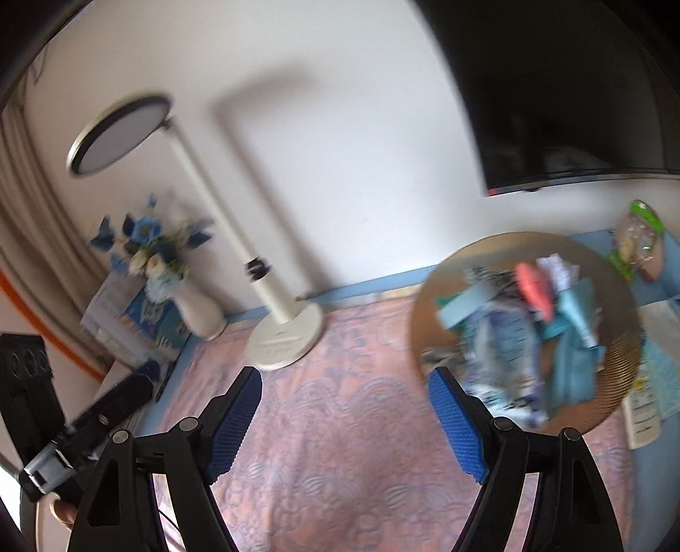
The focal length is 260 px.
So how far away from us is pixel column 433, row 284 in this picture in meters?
0.301 metres
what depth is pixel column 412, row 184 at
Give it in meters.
0.347 metres
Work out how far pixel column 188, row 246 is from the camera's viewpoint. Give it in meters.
0.489 metres
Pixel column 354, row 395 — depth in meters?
0.316 metres
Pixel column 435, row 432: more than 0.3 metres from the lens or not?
No
